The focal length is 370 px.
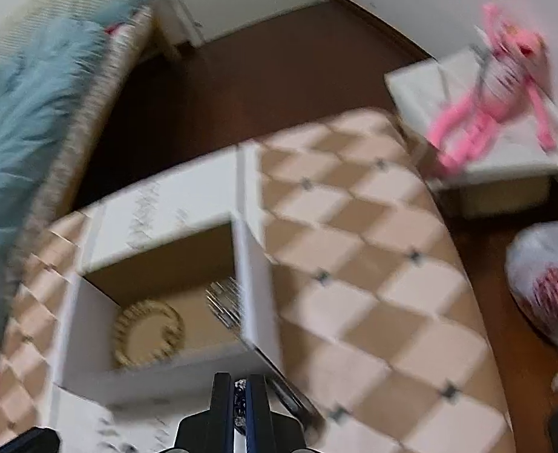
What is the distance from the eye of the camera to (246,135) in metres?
1.347

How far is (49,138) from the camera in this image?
723 millimetres

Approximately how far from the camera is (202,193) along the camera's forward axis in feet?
1.487

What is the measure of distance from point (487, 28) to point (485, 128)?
0.761 feet

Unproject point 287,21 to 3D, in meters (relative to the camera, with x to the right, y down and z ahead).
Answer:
(0.082, -1.286, 2.079)

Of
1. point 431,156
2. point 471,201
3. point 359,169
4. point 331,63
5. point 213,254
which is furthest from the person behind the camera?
point 331,63

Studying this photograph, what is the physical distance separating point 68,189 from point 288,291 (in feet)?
2.229

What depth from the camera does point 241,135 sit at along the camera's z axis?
135.6cm

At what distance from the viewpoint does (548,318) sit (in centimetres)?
51.3

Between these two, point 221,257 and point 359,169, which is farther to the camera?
point 359,169

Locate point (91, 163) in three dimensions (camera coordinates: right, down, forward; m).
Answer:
(-0.909, -0.341, 1.670)

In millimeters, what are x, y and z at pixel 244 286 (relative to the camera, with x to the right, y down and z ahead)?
(-23, 41, 253)

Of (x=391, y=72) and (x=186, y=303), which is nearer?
(x=186, y=303)

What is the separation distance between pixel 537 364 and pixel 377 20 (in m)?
1.576

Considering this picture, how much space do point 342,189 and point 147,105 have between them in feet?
5.887

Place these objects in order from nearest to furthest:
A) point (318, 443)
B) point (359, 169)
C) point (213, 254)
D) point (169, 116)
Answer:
1. point (318, 443)
2. point (213, 254)
3. point (359, 169)
4. point (169, 116)

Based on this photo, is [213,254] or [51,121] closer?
[213,254]

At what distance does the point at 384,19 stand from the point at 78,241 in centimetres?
161.3

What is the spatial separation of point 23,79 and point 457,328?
5.961 ft

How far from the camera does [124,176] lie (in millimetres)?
1461

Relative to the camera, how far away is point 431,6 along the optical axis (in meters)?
0.981

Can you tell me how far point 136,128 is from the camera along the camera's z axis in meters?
1.735

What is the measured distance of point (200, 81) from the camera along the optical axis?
72.39 inches
